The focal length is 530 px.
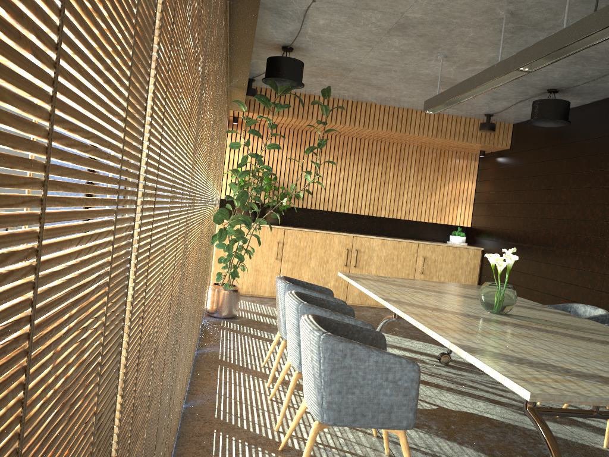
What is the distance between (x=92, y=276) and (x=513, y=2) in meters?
4.58

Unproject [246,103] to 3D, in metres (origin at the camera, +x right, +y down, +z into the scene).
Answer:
(-0.94, -2.02, 8.51)

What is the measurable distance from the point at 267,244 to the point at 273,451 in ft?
19.4

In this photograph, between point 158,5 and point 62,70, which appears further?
point 158,5

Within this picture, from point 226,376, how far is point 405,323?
422 cm

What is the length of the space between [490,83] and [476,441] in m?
2.99

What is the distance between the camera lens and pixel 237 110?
847 cm

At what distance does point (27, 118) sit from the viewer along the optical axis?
7.48 m

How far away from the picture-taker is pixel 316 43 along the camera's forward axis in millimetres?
6027

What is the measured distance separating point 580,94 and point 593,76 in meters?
0.86

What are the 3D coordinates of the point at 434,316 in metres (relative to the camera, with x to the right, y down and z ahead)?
(0.93, 0.63, 3.78)

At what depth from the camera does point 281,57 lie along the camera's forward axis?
240 inches

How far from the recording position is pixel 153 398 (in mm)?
1747

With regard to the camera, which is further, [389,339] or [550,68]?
[389,339]

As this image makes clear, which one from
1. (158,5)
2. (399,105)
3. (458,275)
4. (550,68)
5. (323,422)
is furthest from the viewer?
(458,275)

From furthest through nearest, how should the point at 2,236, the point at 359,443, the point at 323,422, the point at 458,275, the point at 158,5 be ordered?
1. the point at 458,275
2. the point at 359,443
3. the point at 323,422
4. the point at 158,5
5. the point at 2,236

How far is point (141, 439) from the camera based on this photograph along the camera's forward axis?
4.99ft

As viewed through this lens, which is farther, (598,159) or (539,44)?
(598,159)

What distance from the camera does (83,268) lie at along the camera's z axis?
0.69 metres

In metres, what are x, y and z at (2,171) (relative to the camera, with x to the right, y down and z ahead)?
(-3.96, -0.74, 6.91)

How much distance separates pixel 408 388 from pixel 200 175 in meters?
1.67

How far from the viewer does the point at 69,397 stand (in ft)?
2.27

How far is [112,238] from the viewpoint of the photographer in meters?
0.86
